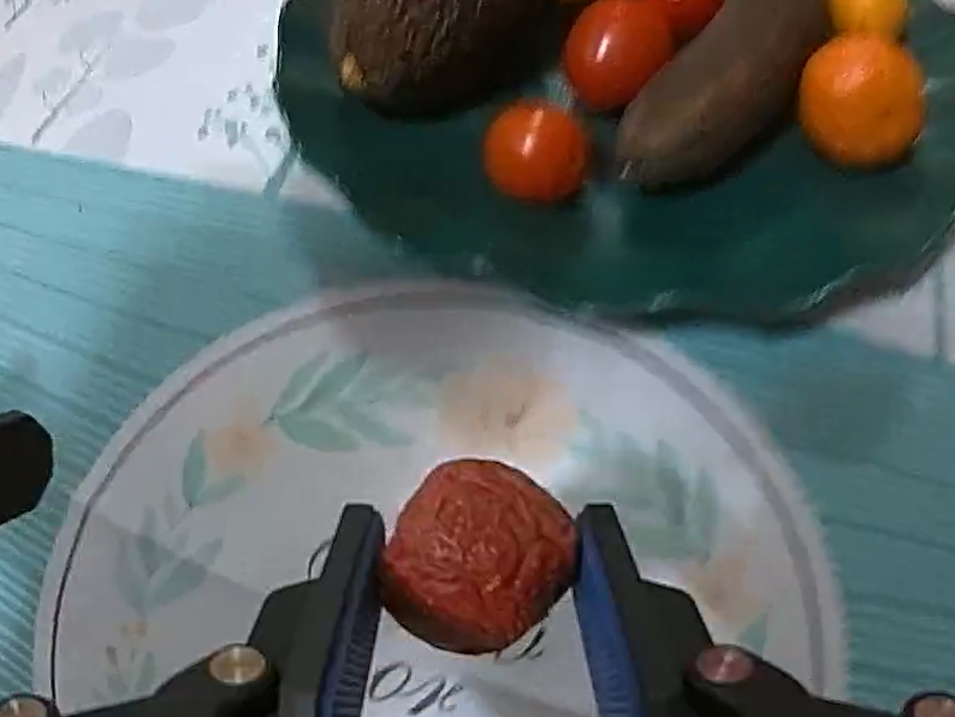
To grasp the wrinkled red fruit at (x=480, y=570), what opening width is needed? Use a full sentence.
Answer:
The physical width of the wrinkled red fruit at (x=480, y=570) comes out to 29 mm.
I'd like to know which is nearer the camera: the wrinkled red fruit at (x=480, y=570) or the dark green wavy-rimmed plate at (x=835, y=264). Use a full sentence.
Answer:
Comparing the wrinkled red fruit at (x=480, y=570) and the dark green wavy-rimmed plate at (x=835, y=264), the smaller distance from the camera belongs to the wrinkled red fruit.
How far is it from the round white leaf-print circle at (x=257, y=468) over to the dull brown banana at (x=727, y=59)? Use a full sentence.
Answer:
The estimated distance from the dull brown banana at (x=727, y=59) to the round white leaf-print circle at (x=257, y=468) is 168 mm.
